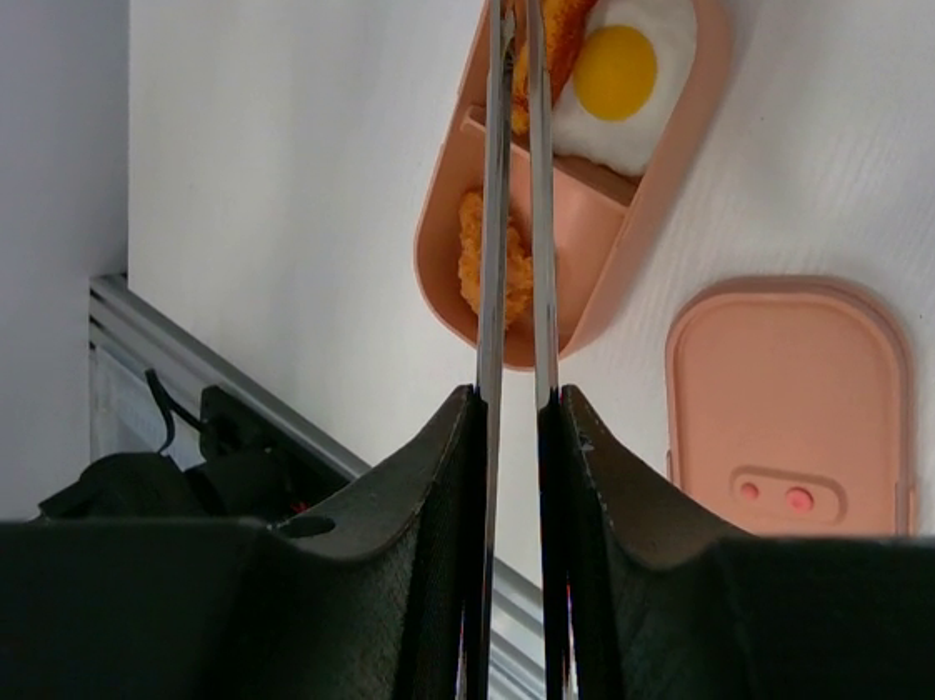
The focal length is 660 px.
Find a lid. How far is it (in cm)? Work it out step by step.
Position in the image: (787, 367)
Edges: (669, 406), (910, 406)
Span in pixels = 910 - 669 = 241 px
Actual span ≈ 9.9 cm
Distance = focal length · actual span / span in pixels = 660 · 9.9 / 241 = 27.1 cm
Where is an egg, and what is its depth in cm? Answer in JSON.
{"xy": [617, 100], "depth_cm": 28.3}
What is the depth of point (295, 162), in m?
0.43
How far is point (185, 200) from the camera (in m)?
0.51
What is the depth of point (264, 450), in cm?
48.7
